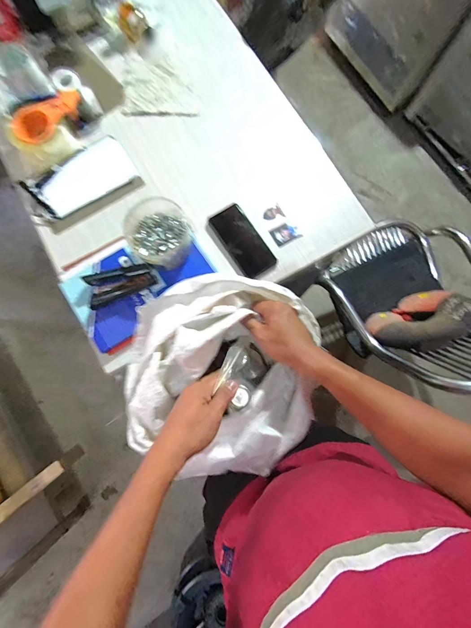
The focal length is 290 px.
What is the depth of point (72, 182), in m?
0.64
